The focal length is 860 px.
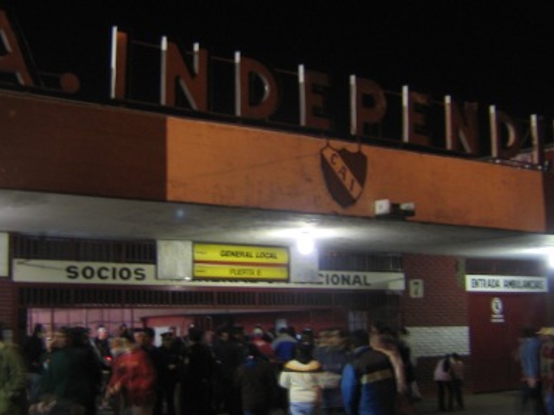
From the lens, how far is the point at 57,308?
15.0 metres

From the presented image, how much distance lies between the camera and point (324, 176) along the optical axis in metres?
13.6

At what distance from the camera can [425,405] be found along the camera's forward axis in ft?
60.3

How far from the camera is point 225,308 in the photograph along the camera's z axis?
17206 mm

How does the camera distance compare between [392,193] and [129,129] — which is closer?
[129,129]

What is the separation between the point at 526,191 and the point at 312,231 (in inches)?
168

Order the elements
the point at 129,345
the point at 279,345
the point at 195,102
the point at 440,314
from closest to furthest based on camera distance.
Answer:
the point at 129,345, the point at 195,102, the point at 279,345, the point at 440,314

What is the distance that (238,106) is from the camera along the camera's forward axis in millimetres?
13616

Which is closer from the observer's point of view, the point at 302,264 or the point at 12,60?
the point at 12,60

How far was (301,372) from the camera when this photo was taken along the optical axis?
34.9ft

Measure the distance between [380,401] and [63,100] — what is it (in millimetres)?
5706

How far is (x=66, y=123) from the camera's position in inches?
442

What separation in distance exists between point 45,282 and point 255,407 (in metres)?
5.39

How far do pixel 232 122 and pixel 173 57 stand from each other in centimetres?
173

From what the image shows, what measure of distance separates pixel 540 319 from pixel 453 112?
29.3 ft

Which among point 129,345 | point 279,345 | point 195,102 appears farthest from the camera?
point 279,345

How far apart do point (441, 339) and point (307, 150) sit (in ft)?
27.9

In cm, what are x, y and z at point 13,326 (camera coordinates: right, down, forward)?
(-442, 201, 1419)

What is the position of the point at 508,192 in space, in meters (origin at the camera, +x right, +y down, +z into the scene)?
(4.34, -0.28, 16.38)

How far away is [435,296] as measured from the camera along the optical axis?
66.8 ft

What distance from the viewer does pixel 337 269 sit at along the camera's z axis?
18703mm

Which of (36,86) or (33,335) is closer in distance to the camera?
(36,86)

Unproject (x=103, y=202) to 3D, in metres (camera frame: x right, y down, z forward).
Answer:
(-2.41, -0.07, 11.86)
